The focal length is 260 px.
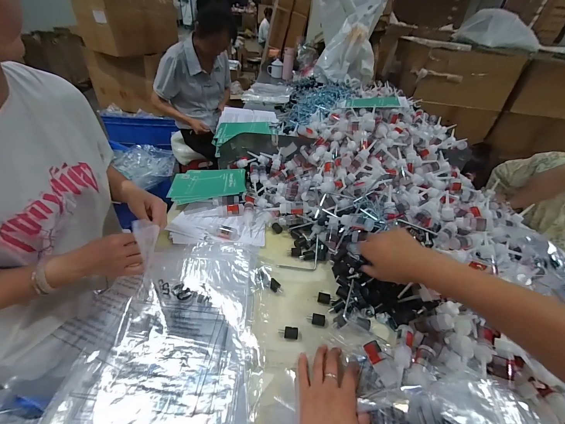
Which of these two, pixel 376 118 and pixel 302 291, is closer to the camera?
pixel 302 291

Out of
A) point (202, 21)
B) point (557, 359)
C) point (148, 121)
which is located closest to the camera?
point (557, 359)

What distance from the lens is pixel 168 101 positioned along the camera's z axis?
138.2 centimetres

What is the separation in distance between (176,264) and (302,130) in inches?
19.84

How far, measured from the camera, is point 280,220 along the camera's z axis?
0.656 metres

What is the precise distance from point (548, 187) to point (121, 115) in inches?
99.31

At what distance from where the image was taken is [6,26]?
0.370 meters

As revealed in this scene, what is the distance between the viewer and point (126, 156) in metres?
1.529

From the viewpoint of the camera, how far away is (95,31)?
168.6 cm

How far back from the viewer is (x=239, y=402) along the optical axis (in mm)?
377

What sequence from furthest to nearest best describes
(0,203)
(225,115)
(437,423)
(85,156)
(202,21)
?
(202,21)
(225,115)
(85,156)
(0,203)
(437,423)

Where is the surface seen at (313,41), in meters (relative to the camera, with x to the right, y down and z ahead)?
(0.276, -1.501, 2.264)

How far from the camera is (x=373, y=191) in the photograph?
0.655 meters

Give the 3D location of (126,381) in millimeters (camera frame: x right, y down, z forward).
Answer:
(-235, 255, 388)

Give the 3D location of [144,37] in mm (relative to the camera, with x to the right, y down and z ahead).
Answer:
(-978, -1235, 1823)

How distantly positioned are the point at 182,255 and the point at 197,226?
105 mm

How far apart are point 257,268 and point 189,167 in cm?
120.5

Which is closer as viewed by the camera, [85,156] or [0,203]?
[0,203]

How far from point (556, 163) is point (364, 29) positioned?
40.46 inches

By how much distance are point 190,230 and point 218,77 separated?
44.58 inches

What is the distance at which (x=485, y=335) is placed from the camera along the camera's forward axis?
444 millimetres

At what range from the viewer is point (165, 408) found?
1.206 ft

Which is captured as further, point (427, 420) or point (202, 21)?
point (202, 21)
